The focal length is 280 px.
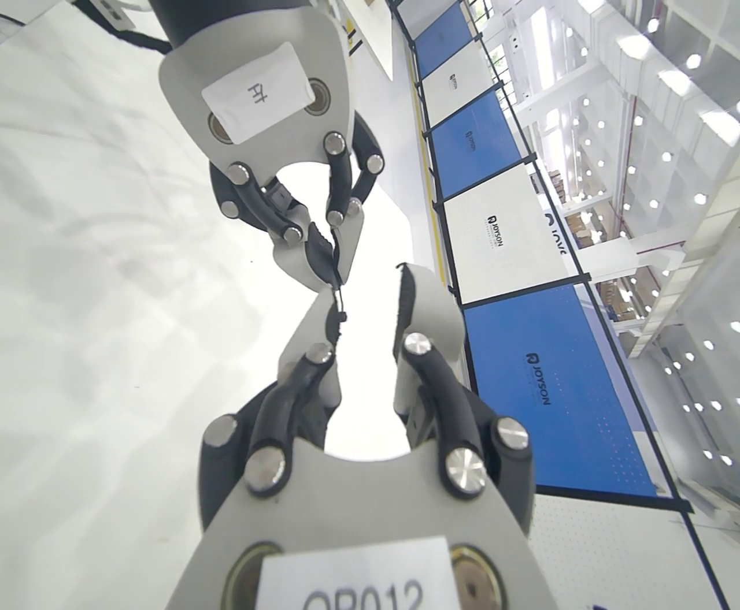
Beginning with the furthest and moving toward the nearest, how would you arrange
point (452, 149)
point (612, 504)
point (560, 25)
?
1. point (560, 25)
2. point (452, 149)
3. point (612, 504)

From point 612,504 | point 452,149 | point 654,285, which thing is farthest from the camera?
point 654,285

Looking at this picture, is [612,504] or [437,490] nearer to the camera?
[437,490]

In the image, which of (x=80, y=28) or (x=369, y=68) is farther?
(x=369, y=68)

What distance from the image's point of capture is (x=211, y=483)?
0.061 meters

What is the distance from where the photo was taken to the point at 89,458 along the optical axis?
5.92 inches

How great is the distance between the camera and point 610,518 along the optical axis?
139.5 cm

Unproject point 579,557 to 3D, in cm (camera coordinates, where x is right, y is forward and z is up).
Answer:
(110.8, 139.4, -143.4)

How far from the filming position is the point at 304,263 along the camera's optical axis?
161 mm

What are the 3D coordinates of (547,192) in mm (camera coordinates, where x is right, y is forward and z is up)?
(1579, 2371, 912)

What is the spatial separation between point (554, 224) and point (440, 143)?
1.812 meters

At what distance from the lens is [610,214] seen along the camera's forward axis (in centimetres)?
486.8

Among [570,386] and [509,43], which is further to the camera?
[509,43]

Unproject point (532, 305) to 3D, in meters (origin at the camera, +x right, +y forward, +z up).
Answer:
(1.320, 2.169, -0.108)

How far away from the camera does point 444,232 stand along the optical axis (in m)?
2.890

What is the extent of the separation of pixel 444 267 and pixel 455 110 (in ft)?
7.123

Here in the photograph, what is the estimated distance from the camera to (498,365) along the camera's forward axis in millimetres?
2186

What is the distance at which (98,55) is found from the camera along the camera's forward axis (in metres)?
0.209

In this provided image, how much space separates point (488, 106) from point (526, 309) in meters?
2.470

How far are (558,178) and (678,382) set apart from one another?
14.773ft

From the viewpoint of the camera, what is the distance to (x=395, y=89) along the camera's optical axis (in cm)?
302.8

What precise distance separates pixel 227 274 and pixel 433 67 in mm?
4894

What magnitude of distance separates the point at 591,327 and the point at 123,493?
2469 millimetres
